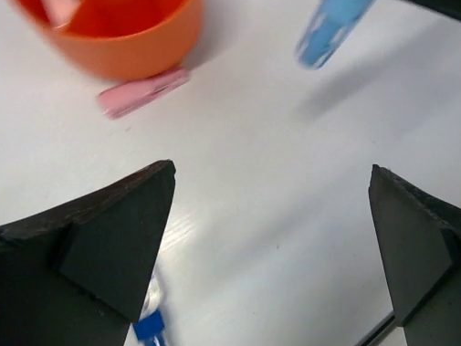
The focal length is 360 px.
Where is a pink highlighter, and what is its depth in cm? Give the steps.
Position in the image: (142, 90)
Opposite edges: (101, 109), (184, 68)
Size in the image = √((184 − 101)² + (109 − 68)²) = 93 px
Actual size ≈ 8.5 cm
Distance = focal length × actual size / size in the image = 360 × 8.5 / 93 = 32.9 cm
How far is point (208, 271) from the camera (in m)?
0.31
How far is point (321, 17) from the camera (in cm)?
21.3
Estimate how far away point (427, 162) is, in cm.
38.0
